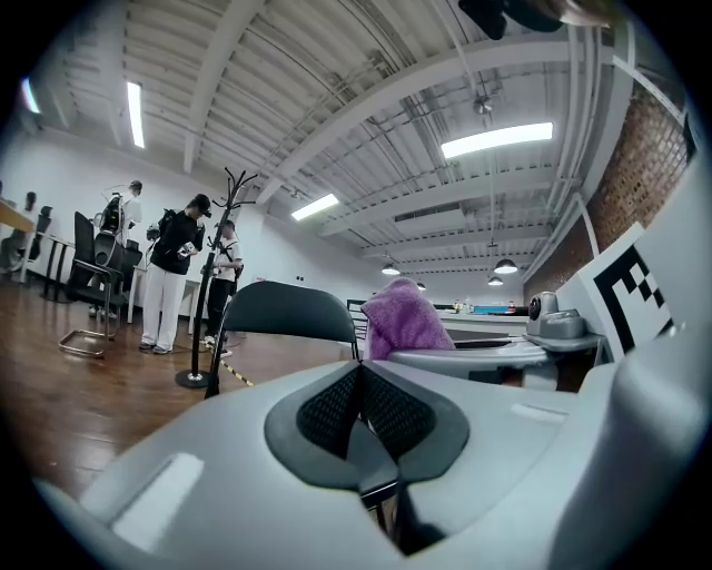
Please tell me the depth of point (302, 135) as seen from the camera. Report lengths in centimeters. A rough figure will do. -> 186 cm
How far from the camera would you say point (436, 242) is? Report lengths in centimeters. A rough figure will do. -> 410 cm
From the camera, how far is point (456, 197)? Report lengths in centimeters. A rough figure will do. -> 232 cm
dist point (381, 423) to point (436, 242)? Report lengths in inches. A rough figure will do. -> 184 in
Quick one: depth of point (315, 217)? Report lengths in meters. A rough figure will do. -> 4.07 m
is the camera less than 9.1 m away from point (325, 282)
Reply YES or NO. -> YES
